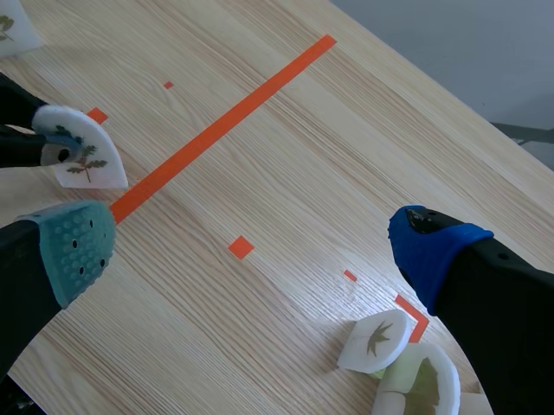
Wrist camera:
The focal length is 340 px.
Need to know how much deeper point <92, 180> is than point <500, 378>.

Close to 0.246 metres.

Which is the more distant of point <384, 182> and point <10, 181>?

I think point <384, 182>.

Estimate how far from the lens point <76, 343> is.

0.294 metres, roughly.

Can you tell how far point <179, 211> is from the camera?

Roughly 0.355 metres.

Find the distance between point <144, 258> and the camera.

Around 0.331 metres.

